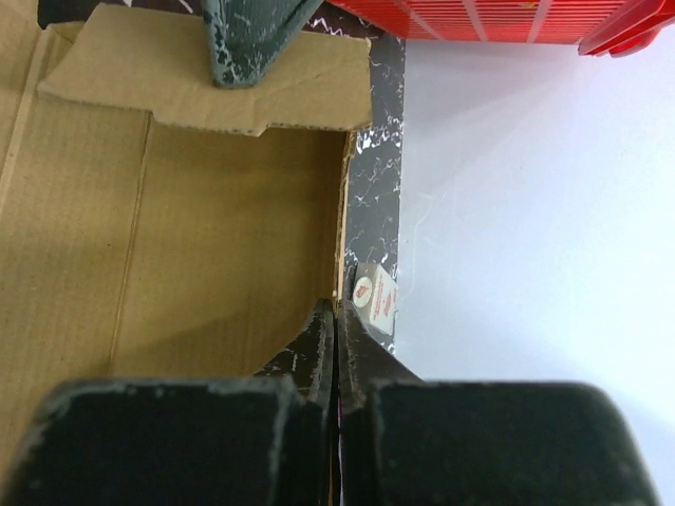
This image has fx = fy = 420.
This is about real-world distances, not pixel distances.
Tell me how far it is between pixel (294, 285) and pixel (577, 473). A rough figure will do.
roughly 0.15 m

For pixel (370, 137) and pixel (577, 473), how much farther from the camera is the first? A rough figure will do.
roughly 0.45 m

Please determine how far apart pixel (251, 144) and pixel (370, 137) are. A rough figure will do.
roughly 0.32 m

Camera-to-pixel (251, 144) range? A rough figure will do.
roughly 0.19 m

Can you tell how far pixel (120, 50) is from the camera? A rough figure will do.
roughly 0.12 m

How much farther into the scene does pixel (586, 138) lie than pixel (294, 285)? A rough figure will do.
roughly 0.37 m

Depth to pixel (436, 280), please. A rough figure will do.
roughly 0.67 m

